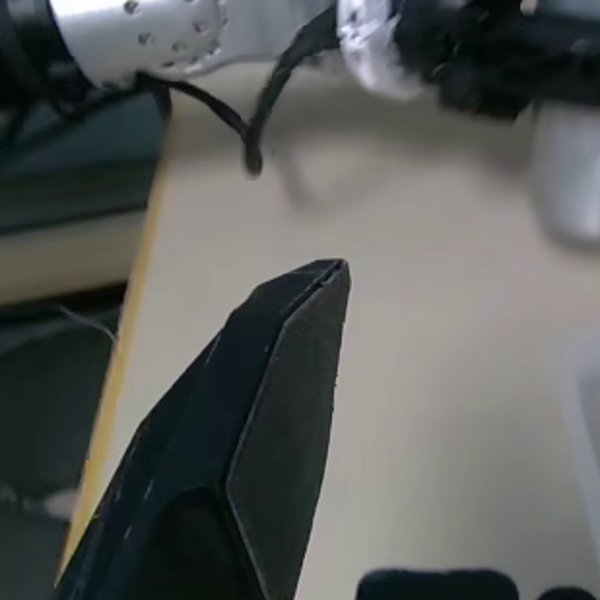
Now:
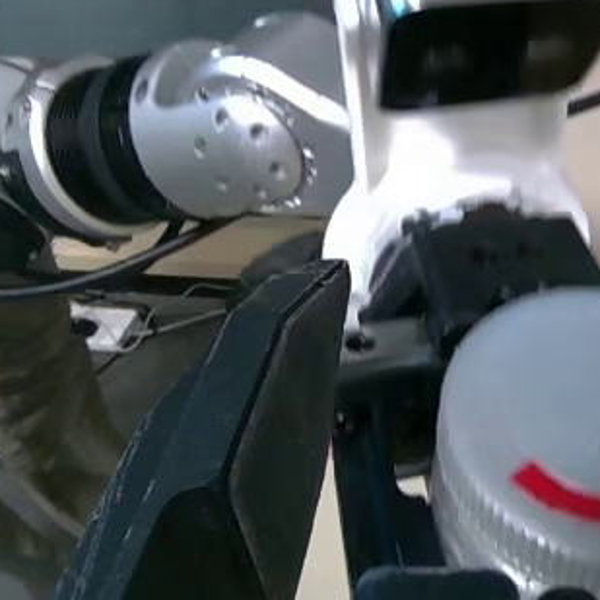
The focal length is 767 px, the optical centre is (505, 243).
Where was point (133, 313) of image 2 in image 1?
out of view
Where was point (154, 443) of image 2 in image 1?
on the gripper
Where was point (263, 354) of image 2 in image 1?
on the gripper
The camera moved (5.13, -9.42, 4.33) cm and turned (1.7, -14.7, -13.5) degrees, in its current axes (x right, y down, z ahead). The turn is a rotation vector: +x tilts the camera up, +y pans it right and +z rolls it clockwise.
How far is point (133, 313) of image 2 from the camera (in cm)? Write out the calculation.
Same point in image 1: out of view, so can't triangulate
Estimated depth ≈ 160.9 cm
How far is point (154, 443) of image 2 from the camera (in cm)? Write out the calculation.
Same point in image 1: it moves with the camera, so can't triangulate
Estimated depth ≈ 7.7 cm
